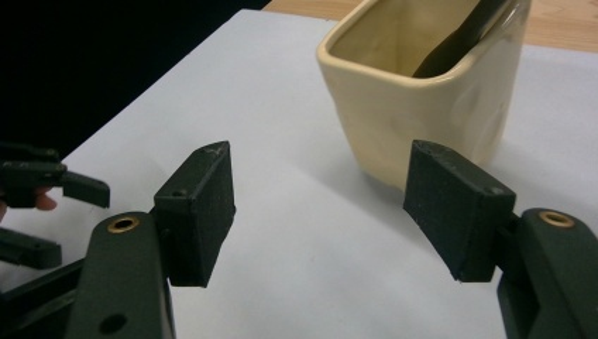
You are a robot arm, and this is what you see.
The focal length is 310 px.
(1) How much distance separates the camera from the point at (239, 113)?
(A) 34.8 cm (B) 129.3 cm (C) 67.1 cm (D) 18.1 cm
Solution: A
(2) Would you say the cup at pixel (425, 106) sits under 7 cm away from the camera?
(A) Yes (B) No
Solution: B
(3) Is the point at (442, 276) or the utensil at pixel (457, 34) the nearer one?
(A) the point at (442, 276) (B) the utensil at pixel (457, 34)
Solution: B
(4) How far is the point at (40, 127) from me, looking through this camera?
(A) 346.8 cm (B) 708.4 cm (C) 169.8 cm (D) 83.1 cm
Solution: D
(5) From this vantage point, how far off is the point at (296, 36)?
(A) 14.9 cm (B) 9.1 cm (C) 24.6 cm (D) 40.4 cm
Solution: D
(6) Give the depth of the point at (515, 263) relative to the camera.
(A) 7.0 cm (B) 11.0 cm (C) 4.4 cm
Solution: A
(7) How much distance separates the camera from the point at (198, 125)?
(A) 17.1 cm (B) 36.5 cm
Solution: B
